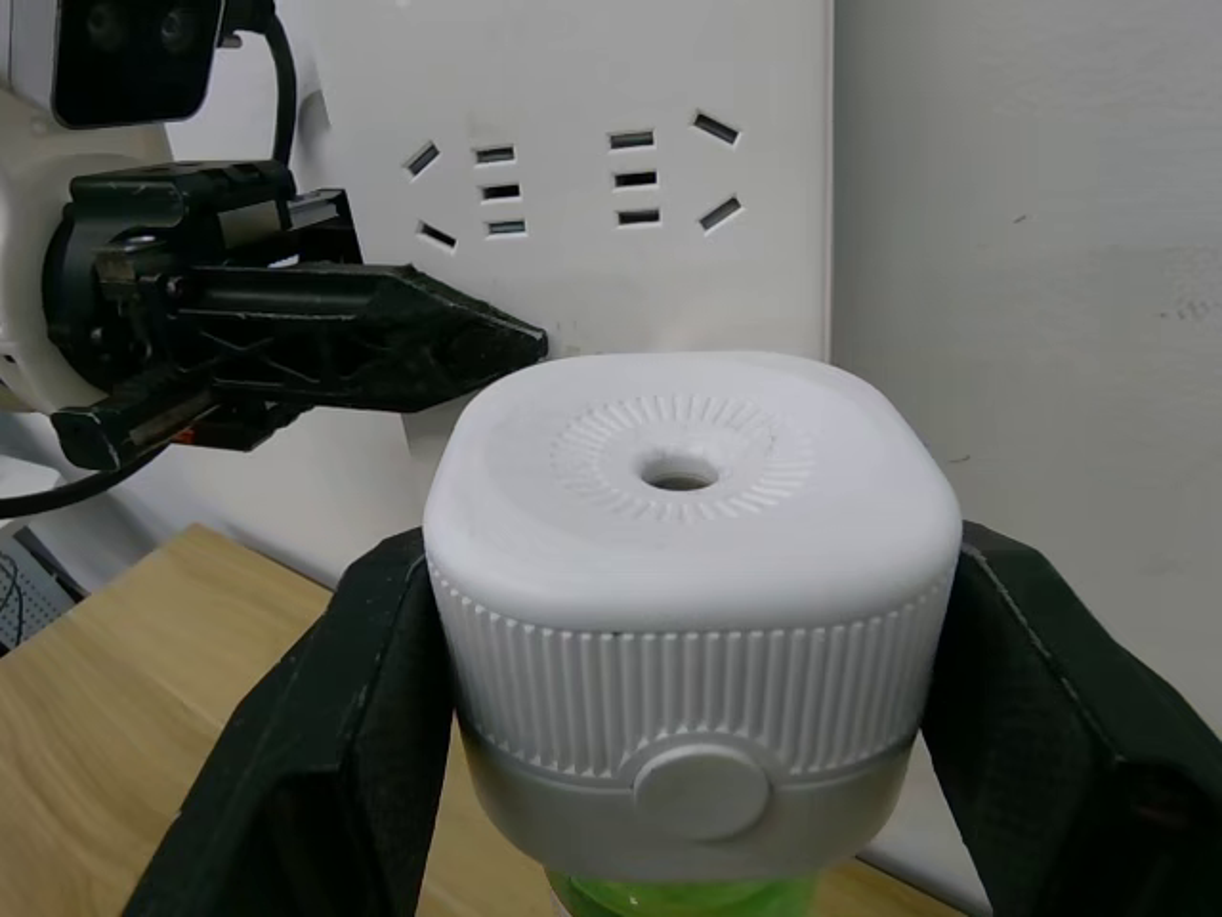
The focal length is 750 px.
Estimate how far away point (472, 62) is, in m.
0.121
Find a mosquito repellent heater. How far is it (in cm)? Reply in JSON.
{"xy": [690, 575], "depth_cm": 6.5}
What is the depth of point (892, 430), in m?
0.090
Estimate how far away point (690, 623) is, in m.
0.064
